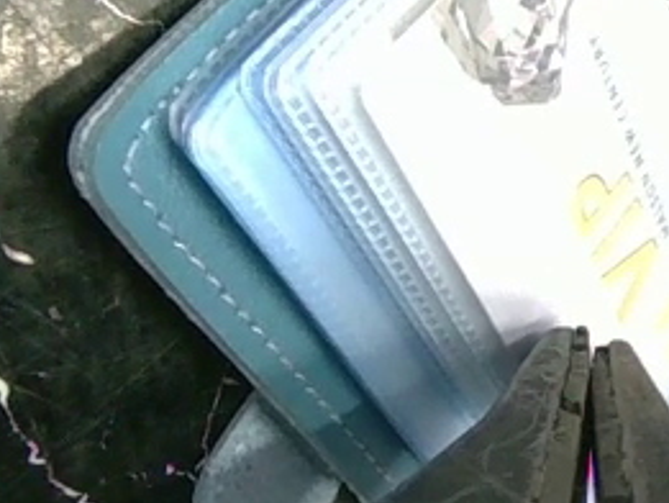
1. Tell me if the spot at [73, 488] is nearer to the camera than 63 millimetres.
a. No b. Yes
a
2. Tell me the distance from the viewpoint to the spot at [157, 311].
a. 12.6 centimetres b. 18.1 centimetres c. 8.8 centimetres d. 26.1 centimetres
a
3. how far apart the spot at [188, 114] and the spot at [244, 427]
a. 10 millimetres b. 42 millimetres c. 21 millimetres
b
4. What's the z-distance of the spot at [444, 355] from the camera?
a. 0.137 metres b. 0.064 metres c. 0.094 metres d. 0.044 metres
a
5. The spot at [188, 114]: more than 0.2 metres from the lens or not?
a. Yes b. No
b
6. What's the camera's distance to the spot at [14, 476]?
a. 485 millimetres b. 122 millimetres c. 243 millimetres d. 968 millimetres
b
